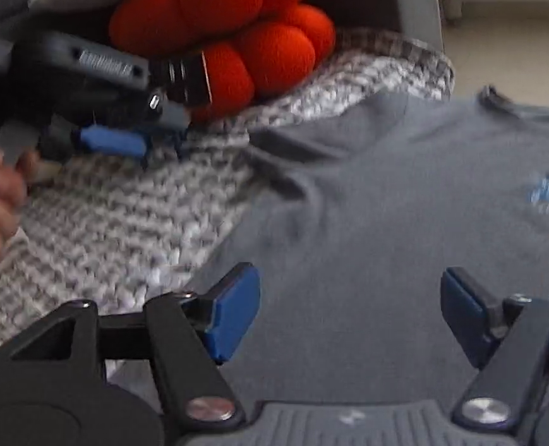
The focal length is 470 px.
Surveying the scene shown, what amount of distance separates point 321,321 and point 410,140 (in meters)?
0.226

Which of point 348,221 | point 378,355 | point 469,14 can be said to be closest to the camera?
point 378,355

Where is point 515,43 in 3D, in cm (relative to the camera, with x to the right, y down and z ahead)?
(96.2, -71.1, 161.1)

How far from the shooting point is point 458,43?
1.758 meters

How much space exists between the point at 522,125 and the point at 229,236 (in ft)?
0.973

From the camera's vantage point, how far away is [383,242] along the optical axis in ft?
1.113

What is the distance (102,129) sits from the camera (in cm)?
31.1

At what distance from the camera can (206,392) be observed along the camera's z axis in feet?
0.218

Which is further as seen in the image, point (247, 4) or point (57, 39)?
point (247, 4)

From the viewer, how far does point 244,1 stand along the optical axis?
0.588 metres

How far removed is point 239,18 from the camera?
60.7cm

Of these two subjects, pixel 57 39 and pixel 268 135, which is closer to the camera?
pixel 57 39

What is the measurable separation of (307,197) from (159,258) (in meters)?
0.146

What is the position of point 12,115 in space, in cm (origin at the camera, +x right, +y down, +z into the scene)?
(-15.5, -5.6, 23.8)

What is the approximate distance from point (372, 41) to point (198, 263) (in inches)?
21.19

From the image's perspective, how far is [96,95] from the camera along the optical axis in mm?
269

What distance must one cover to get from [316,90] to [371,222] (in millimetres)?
337

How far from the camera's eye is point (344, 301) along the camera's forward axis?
12.08 inches

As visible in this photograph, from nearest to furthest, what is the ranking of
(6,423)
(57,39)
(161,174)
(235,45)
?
(6,423)
(57,39)
(161,174)
(235,45)

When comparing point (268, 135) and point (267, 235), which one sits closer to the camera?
point (267, 235)

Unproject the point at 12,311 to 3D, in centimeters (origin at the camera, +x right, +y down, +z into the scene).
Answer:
(-28.0, 10.1, 43.8)

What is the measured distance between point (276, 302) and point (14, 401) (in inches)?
10.67

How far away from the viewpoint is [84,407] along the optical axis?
6.0cm
